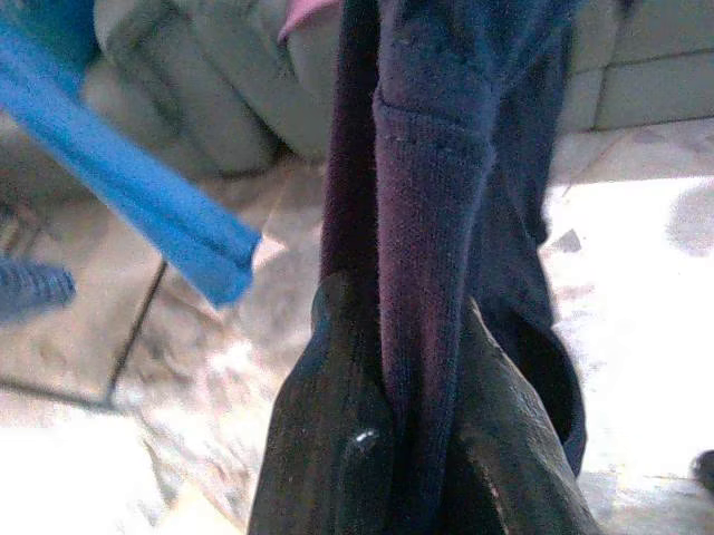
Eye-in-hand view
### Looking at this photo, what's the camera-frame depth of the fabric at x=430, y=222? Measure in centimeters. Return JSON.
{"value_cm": 5.7}

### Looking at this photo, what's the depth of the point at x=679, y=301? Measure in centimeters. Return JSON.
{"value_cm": 73.2}

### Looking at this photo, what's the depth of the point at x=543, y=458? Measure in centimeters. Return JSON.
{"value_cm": 5.4}

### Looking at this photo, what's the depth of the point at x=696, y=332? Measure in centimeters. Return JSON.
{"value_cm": 70.1}

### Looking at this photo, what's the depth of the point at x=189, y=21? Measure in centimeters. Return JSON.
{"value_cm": 82.8}

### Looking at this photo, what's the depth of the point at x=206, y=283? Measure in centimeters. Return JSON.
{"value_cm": 77.4}

